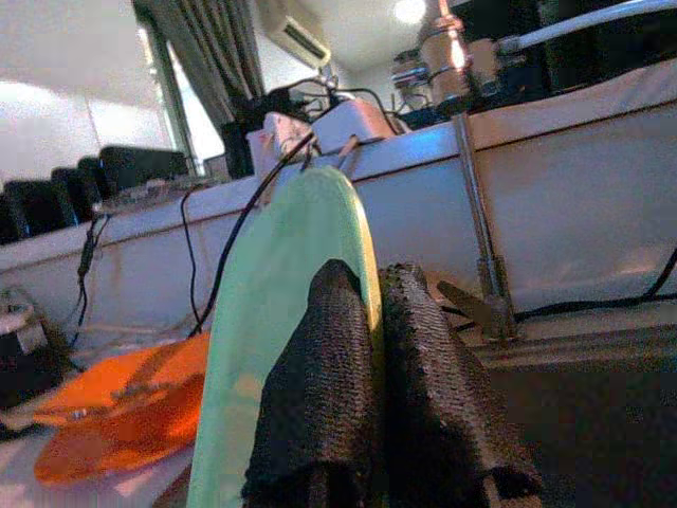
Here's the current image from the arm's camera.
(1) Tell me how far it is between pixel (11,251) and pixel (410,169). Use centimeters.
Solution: approximately 65 cm
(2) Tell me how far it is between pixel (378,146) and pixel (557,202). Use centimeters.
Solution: approximately 20 cm
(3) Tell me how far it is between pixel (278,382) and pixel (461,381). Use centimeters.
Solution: approximately 3 cm
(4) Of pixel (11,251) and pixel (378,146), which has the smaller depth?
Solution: pixel (378,146)
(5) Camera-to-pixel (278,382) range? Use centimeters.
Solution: approximately 6 cm
